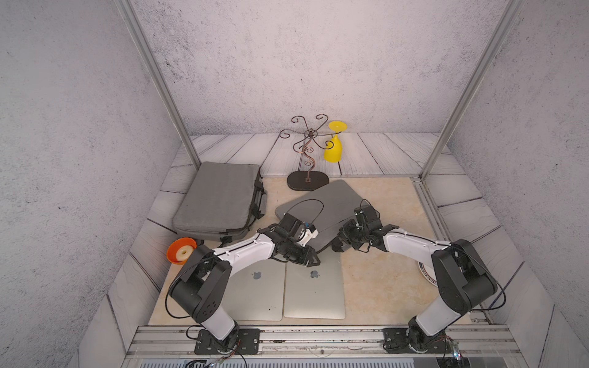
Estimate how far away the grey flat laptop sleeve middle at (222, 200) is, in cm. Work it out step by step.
Opposite edges: (183, 198), (262, 203)
Physical size ≈ 34.7 cm
Size in the image = √((262 − 183)² + (203 − 198)²) = 79 px
Focal length ≈ 230 px
Depth = focal length × physical size / size in the image = 230 × 34.7 / 79 = 101.0 cm
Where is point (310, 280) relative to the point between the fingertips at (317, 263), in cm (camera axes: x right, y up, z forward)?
-2.2, -7.3, 3.3
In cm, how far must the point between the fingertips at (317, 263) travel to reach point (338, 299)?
14.5
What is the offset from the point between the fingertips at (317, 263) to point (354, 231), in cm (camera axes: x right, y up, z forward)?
12.9, 11.9, -2.5
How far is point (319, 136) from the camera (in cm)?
95.6
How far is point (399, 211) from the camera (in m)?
1.088
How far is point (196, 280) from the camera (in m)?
0.485
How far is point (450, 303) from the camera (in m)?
0.484
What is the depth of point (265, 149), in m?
1.153
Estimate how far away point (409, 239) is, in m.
0.589
